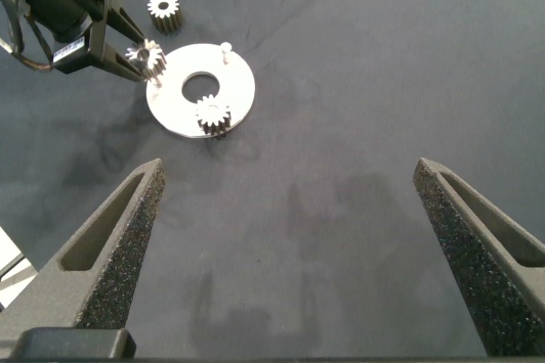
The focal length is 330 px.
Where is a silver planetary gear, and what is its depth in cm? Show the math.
Pixel: (145, 55)
Edge pixels: (139, 68), (160, 47)
Apparent size = √((160 - 139)² + (68 - 47)²) = 30 px
Real size ≈ 3.6 cm
Depth = focal length × real size / apparent size = 330 × 3.6 / 30 = 39.6 cm
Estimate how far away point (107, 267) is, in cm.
7.8
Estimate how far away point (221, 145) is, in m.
0.406
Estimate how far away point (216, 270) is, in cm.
35.9
